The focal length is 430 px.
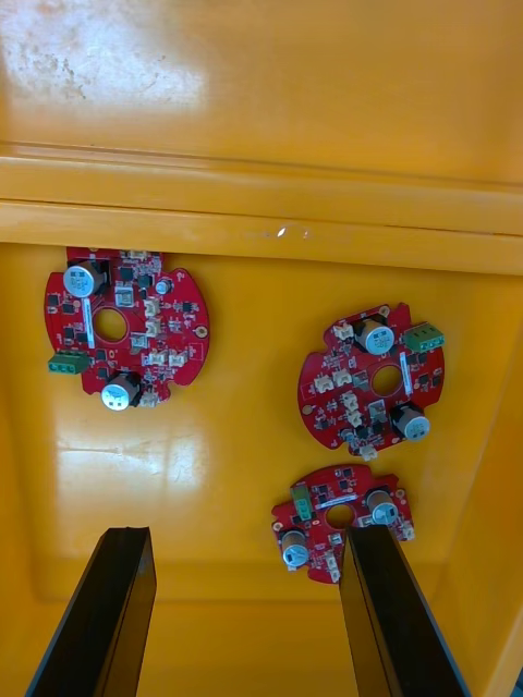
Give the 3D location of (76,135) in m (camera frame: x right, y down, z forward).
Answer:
(-0.083, -0.096, 0.202)

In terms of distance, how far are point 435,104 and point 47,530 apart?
34.5 centimetres

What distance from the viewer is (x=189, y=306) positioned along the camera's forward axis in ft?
0.717

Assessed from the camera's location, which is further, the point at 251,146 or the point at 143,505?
the point at 143,505

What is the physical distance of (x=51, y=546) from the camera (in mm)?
295

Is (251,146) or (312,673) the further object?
(312,673)

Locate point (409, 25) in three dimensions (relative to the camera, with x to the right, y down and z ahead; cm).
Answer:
(7.1, -14.1, 19.1)

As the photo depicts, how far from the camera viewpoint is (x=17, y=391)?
0.821 ft

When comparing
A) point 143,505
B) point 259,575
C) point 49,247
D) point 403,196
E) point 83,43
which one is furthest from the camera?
point 259,575

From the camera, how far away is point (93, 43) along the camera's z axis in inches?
7.42

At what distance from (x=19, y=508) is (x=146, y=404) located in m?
0.123

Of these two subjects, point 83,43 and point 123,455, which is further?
point 123,455

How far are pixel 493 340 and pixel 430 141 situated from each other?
0.120m

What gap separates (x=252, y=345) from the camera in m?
0.244

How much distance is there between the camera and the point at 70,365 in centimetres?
22.5

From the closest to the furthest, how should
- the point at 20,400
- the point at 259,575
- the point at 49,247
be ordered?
the point at 49,247 < the point at 20,400 < the point at 259,575

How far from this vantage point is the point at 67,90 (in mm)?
195

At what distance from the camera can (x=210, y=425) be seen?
262mm

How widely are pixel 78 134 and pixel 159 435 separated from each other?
17.0 cm

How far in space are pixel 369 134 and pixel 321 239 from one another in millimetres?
84

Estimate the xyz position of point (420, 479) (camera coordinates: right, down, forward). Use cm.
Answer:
(11.3, 9.5, 28.6)

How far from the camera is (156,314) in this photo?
219 millimetres

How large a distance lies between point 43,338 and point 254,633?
25.3 cm
